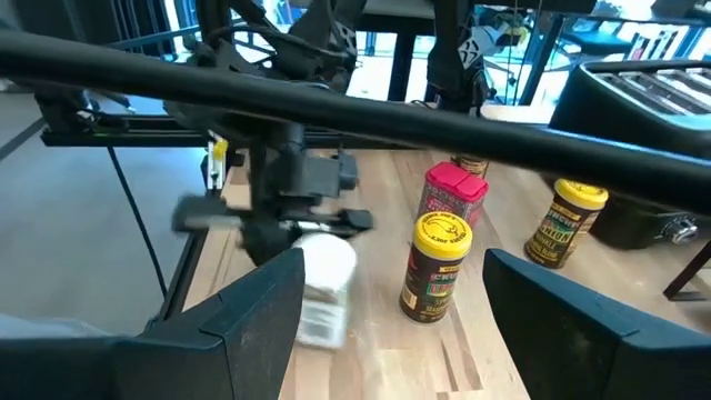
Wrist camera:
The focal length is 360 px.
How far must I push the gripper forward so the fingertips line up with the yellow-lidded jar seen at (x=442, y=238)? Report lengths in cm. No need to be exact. The axial distance from the jaws to the yellow-lidded jar seen at (x=442, y=238) is 17 centimeters.
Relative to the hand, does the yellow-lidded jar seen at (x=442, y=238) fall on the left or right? Relative to the end effector, the yellow-lidded jar seen at (x=442, y=238) falls on the right.
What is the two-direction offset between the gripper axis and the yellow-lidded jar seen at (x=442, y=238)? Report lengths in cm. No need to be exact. To center the yellow-lidded jar seen at (x=442, y=238) on the tool axis, the gripper moves 6 centimeters to the right and 8 centimeters down.
